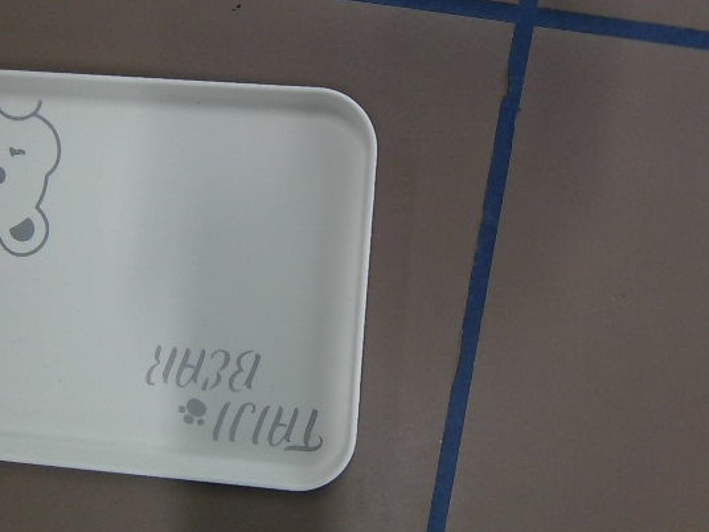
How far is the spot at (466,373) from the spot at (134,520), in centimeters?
21.3 centimeters
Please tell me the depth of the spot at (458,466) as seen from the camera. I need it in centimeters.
34.9 centimeters
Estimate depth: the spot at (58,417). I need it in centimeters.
36.2 centimeters
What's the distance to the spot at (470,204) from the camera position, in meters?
0.338 meters
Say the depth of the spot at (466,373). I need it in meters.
0.345 meters
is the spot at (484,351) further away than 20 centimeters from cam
Yes
